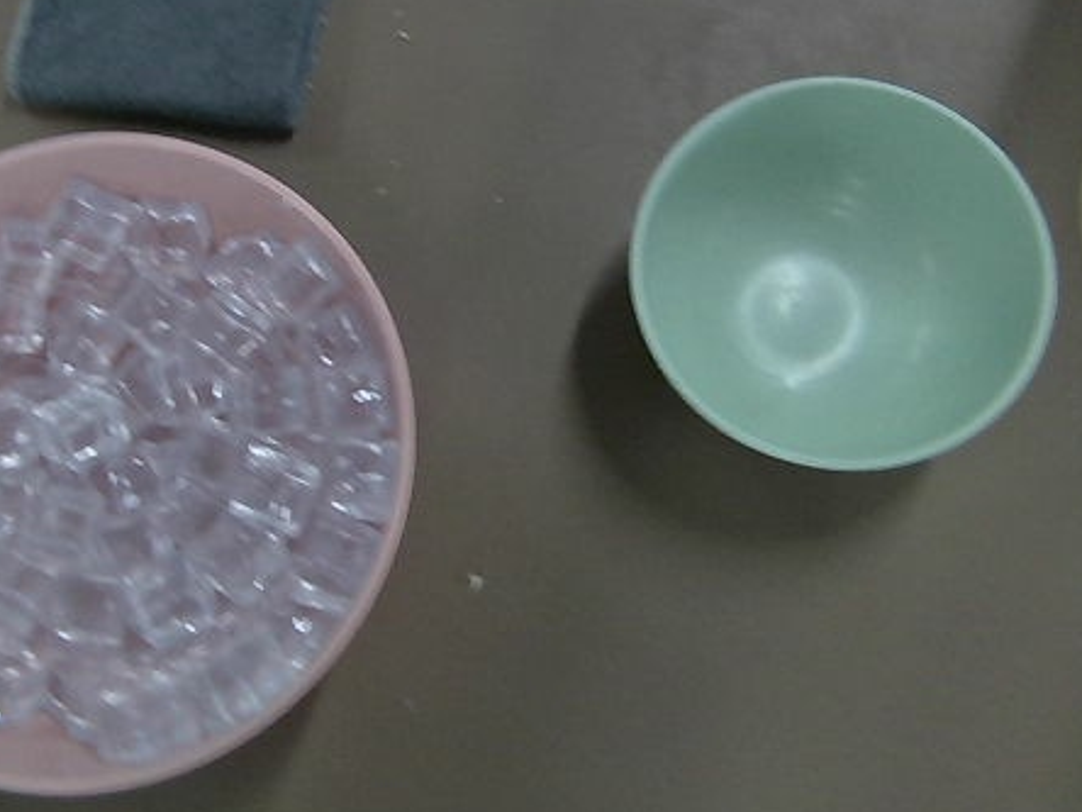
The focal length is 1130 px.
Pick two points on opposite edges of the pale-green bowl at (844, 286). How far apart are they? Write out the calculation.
Real span ≈ 13.5 cm
Edges: (629, 274), (1053, 274)
Apparent span = 1053 - 629 = 424 px
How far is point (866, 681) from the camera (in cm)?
39.2
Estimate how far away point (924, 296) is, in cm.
40.1
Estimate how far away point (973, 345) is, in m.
0.380
